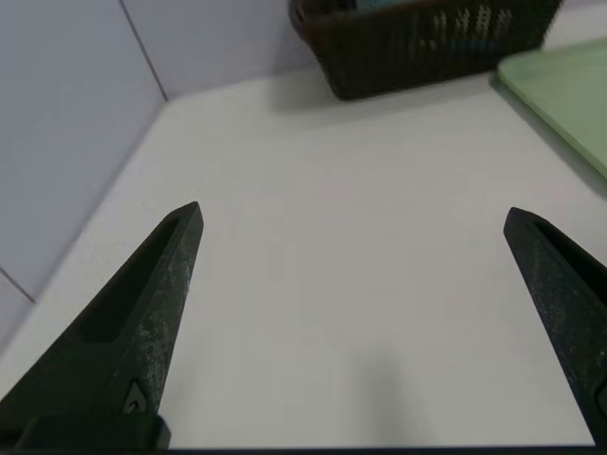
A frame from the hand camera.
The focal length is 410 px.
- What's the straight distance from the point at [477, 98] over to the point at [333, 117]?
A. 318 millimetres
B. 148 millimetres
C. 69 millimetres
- B.
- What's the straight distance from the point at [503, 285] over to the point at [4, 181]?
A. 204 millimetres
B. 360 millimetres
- B.
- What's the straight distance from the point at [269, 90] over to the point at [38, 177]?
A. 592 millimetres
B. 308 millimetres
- B.
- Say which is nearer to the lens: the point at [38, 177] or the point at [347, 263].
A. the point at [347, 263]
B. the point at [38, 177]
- A.
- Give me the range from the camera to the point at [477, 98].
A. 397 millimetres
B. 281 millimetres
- A.
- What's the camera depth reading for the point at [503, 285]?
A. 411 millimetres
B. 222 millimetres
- B.
